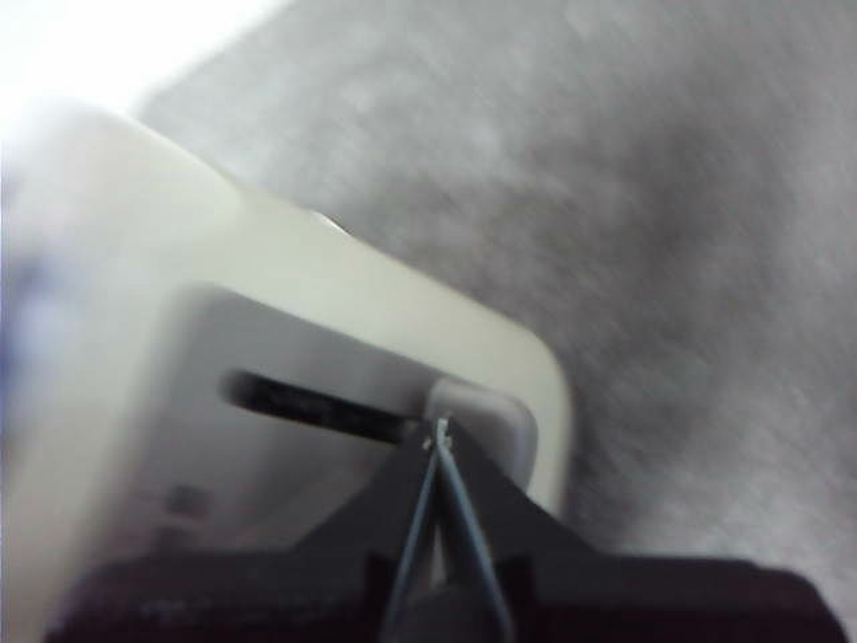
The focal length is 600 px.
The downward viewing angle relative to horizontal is 41°.
